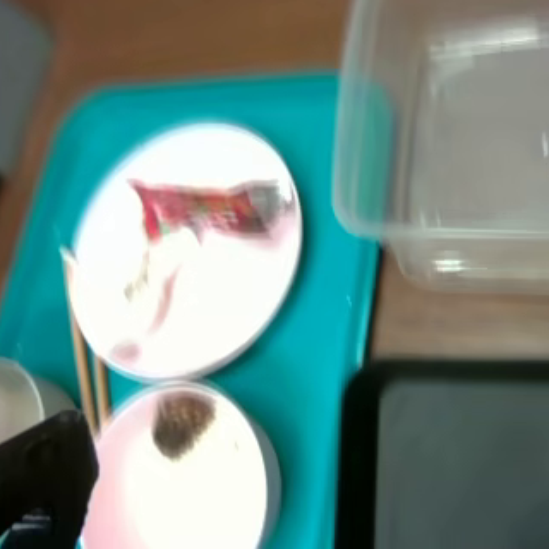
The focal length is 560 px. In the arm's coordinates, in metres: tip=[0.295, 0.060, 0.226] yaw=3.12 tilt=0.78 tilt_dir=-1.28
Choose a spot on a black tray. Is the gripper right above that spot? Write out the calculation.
Black tray: at (482, 446)
Where the gripper would land: (483, 423)
Error right in the image ≈ -0.002 m
Error up in the image ≈ -0.013 m
Image right, in the arm's axes = (cos(yaw), sin(yaw)) = (cos(3.12), sin(3.12)) = (-1.000, 0.022)
Image up, in the arm's axes = (-sin(yaw), cos(yaw)) = (-0.022, -1.000)
Move = error right * image right + error up * image up = -0.002 * (-1.000, 0.022) + (-0.013) * (-0.022, -1.000) = (0.002, 0.013) m
Target = tip + move = (0.295, 0.060) + (0.002, 0.013) = (0.297, 0.073) m
Distance to move = sqrt(0.002^2 + 0.013^2) = 0.013 m
Lined up (within 0.02 m)? 0.013 < 0.02, so yes
